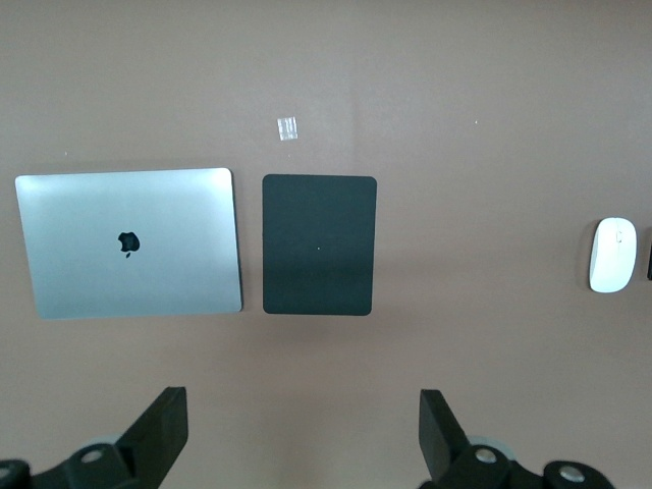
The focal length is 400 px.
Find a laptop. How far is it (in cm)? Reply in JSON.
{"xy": [123, 243], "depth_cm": 56.7}
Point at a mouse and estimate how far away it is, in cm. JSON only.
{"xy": [614, 241], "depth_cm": 57.8}
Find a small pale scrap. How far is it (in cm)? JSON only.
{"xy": [286, 124], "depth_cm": 55.2}
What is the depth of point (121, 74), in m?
0.537
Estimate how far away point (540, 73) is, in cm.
54.4
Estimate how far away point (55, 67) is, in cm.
53.5
